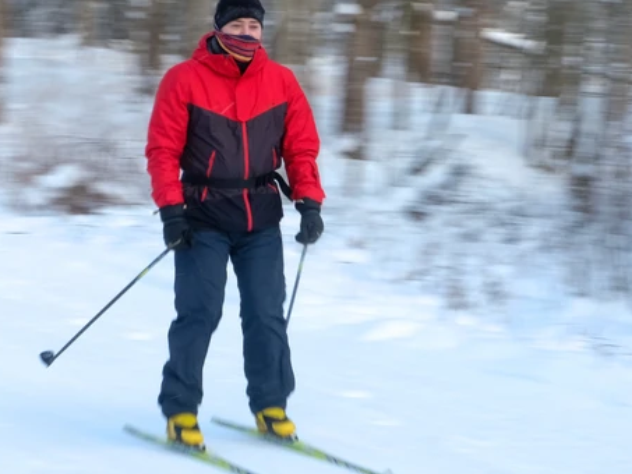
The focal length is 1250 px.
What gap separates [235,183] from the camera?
534 cm

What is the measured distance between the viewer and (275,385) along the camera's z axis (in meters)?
5.51

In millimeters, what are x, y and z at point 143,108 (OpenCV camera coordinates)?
(-2031, -1515, 14764)

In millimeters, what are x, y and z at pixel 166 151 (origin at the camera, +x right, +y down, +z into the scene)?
(-626, -360, 5271)

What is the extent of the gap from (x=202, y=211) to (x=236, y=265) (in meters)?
0.31

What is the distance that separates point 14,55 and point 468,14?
7.97 metres

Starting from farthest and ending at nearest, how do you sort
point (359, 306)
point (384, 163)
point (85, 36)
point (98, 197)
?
point (85, 36) → point (384, 163) → point (98, 197) → point (359, 306)

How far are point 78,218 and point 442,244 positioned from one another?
3.19 meters

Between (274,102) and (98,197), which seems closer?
(274,102)

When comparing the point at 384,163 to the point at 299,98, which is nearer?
the point at 299,98

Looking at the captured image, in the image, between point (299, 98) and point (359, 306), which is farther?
point (359, 306)

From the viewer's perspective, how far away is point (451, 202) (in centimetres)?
1221

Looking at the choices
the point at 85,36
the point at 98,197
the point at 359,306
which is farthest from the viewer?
the point at 85,36

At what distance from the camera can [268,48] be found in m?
15.4

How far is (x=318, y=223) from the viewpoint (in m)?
5.45

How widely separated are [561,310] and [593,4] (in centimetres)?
539

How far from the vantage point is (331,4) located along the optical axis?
16515mm

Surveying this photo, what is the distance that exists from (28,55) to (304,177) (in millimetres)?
15536

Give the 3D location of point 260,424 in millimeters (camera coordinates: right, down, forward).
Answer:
(-249, 839, 5606)

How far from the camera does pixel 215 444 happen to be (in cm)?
558

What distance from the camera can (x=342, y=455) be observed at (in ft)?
18.1

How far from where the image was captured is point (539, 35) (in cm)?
1408

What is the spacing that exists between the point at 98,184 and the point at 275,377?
6.48m
